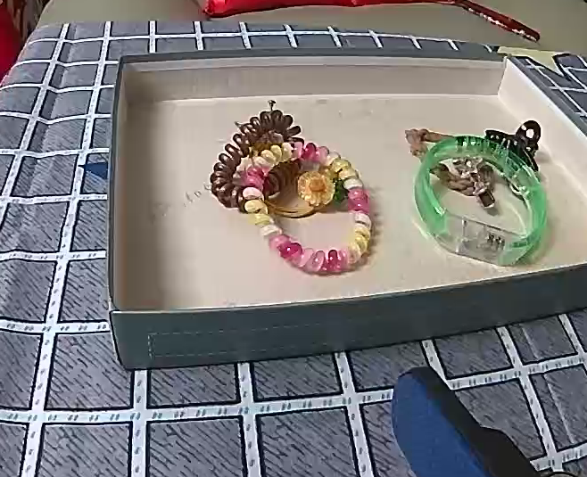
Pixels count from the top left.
1. Tell me which of the spot at pixel (100,271) and the spot at pixel (358,152) sits nearer to the lens.
spot at pixel (100,271)
2. I'm trying to tell which is farther from the camera, the spot at pixel (24,232) or the spot at pixel (359,15).
spot at pixel (359,15)
3. In this picture, how far from the camera is the spot at pixel (529,353)? [centimeters]
22.8
4. Find the distance between the spot at pixel (519,41) and the camera. [centimeters]
73.8
